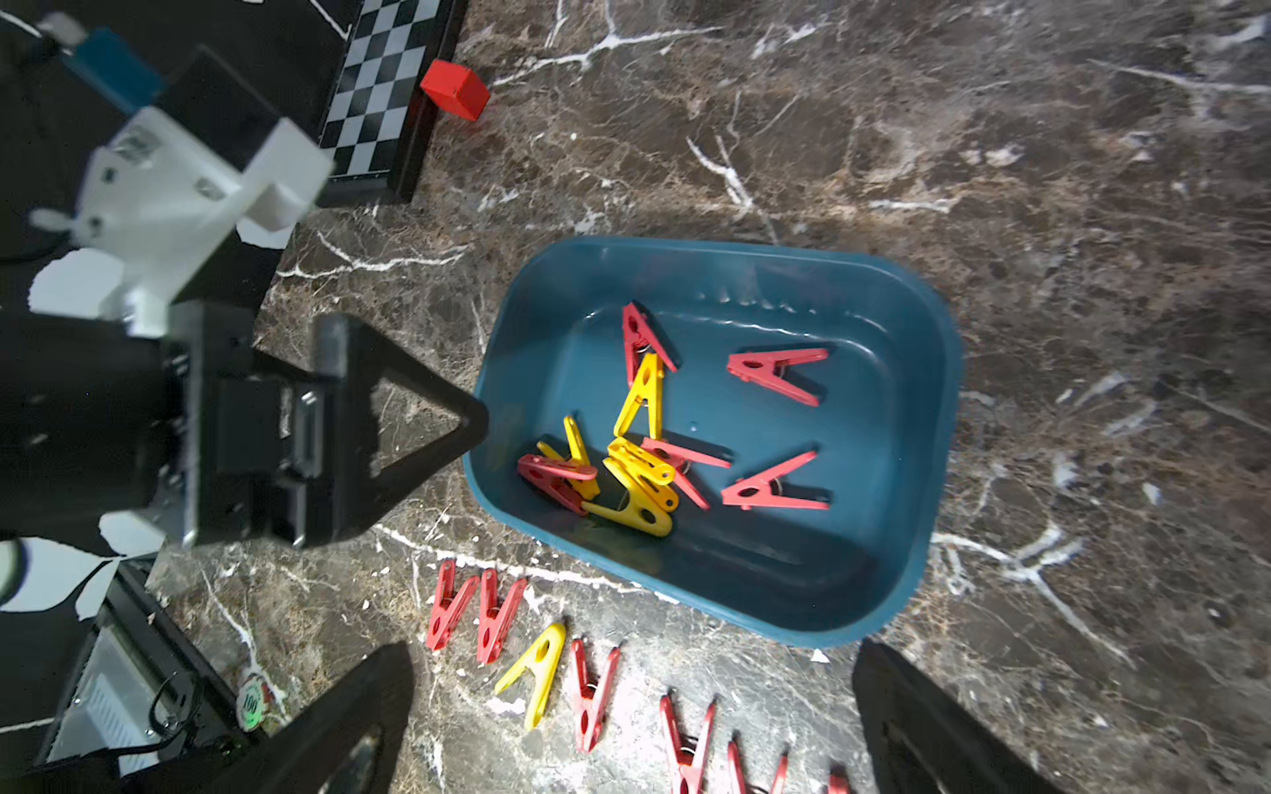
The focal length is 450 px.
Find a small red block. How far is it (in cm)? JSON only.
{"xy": [452, 84], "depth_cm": 41.2}
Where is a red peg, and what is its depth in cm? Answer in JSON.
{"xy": [447, 605], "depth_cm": 32.5}
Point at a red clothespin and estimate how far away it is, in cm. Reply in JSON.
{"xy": [761, 368], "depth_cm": 26.5}
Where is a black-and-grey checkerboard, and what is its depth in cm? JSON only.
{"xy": [381, 75], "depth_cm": 45.9}
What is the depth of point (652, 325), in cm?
31.0
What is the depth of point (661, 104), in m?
0.350
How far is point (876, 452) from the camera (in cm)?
24.3
